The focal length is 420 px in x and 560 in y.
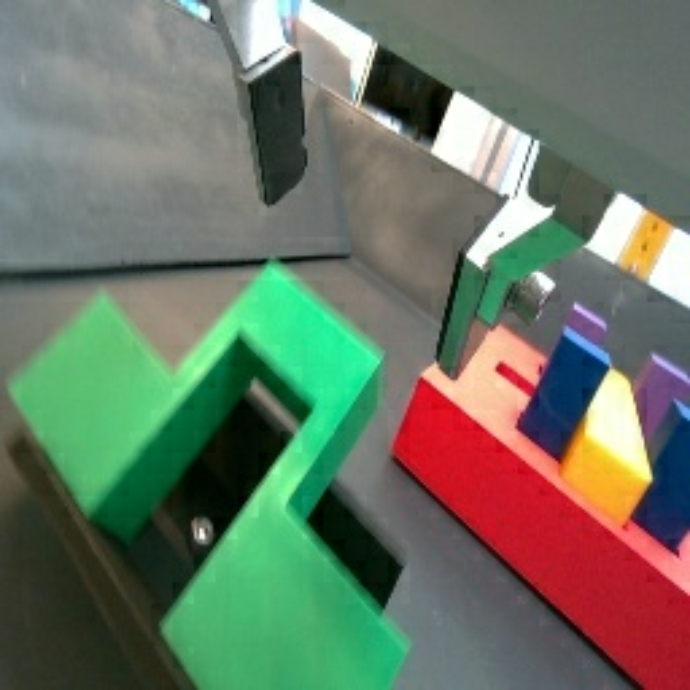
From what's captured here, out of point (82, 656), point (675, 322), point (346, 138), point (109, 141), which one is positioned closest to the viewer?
point (82, 656)

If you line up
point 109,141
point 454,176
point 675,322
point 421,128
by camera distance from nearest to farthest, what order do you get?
point 109,141 < point 675,322 < point 454,176 < point 421,128

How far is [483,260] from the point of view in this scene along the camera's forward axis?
10.7cm

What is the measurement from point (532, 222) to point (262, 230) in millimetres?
395

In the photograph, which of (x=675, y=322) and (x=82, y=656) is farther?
(x=675, y=322)

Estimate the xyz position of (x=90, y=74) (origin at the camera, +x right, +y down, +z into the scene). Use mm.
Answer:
(-194, -160, 327)

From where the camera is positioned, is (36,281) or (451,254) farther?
(451,254)

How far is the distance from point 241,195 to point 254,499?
351 mm

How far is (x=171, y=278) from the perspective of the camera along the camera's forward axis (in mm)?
350

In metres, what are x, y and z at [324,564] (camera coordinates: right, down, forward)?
(-0.004, 0.051, 0.130)

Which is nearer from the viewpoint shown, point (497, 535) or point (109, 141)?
point (497, 535)

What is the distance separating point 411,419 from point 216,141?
0.299 m

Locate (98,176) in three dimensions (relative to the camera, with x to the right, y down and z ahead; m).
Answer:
(-0.181, -0.096, 0.316)

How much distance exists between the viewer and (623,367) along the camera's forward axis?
0.479 meters

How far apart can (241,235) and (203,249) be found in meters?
0.055

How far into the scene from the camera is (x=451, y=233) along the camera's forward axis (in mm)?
561

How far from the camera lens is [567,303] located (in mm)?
503

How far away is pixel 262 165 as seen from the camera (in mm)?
150

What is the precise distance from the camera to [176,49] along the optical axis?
0.409 metres

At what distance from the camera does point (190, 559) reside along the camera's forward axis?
0.565 ft

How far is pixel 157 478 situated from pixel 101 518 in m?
0.023

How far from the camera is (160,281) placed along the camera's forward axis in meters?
0.340

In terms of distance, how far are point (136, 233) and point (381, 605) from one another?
0.931ft
